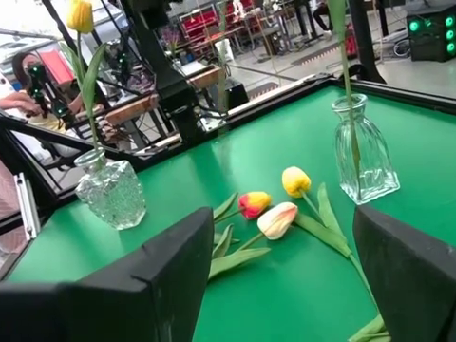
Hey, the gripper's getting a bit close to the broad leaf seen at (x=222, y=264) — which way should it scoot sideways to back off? right
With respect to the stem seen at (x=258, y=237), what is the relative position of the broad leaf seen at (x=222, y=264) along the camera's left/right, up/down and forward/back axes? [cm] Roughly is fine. 4 cm to the left; 2 cm down; 4 cm back
